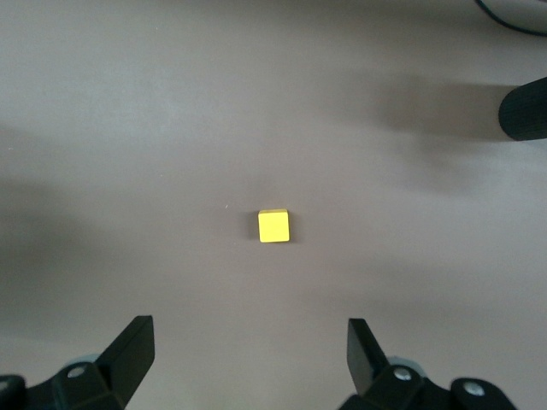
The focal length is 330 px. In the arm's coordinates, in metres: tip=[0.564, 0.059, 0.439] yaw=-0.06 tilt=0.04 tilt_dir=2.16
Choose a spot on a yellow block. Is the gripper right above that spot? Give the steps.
Yellow block: at (273, 226)
Going straight down, the gripper lands at: (272, 221)
Offset right in the image ≈ 0.003 m
Offset up in the image ≈ -0.010 m
Image right, in the arm's axes = (cos(yaw), sin(yaw)) = (cos(-0.06), sin(-0.06)) = (0.998, -0.060)
Image up, in the arm's axes = (-sin(yaw), cos(yaw)) = (0.060, 0.998)
Move = offset right × image right + offset up × image up = 0.003 × (0.998, -0.060) + (-0.010) × (0.060, 0.998) = (0.002, -0.010) m
New position = tip + move = (0.564, 0.059) + (0.002, -0.010) = (0.566, 0.049) m
Distance to move = √(0.002² + (-0.010)²) = 0.010 m
Lined up (within 0.02 m)? 0.010 < 0.02, so yes
